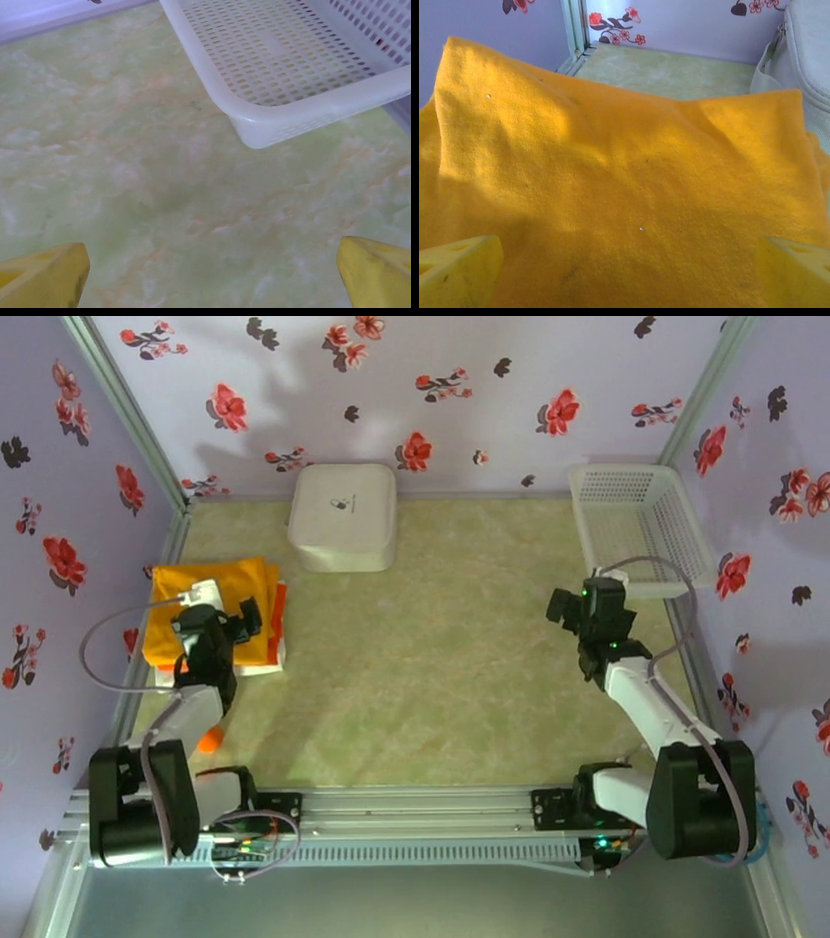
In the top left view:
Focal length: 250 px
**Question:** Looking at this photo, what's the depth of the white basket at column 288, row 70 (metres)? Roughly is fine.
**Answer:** About 0.29m.

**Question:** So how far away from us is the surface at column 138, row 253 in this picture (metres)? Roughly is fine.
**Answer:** About 0.21m.

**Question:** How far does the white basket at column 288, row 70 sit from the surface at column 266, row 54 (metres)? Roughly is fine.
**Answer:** About 0.04m.

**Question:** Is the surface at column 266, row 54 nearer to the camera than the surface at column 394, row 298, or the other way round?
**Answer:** The surface at column 394, row 298.

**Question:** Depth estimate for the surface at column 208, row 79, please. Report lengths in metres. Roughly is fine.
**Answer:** About 0.16m.

